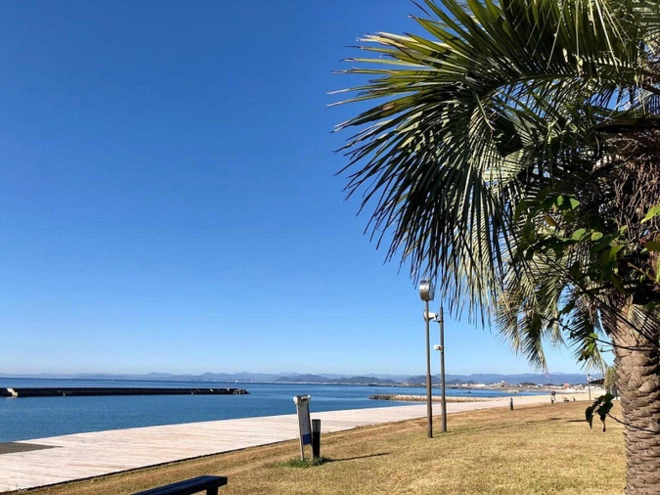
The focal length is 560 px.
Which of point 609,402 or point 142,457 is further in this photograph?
point 142,457

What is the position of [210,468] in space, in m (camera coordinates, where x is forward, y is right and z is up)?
(9.64, -2.05, -3.80)

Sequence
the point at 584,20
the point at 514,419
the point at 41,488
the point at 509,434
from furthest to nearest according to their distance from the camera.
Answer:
1. the point at 514,419
2. the point at 509,434
3. the point at 41,488
4. the point at 584,20

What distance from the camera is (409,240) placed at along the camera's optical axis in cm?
264

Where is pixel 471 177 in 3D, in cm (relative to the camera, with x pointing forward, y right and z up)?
(229, 58, 29)

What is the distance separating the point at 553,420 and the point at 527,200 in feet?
52.6

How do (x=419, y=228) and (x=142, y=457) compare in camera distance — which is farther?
(x=142, y=457)

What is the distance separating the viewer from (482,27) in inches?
88.4

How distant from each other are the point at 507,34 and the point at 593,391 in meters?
79.1

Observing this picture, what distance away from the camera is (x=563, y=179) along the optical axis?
2555 millimetres

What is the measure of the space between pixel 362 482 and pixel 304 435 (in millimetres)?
2172

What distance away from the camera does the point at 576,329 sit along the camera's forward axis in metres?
5.50

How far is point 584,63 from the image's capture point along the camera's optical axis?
2.36 meters

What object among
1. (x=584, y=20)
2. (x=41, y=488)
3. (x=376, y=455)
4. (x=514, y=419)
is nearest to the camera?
(x=584, y=20)

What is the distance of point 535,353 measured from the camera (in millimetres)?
10228

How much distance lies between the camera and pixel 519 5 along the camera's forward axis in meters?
2.15

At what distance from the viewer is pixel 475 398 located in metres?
61.0

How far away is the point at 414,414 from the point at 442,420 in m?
9.47

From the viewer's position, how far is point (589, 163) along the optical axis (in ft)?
8.53

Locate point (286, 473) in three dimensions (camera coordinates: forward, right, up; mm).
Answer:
(8656, -672, -3491)

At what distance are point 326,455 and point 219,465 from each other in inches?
77.7

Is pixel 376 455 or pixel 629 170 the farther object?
pixel 376 455

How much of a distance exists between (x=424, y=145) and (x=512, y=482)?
6126mm
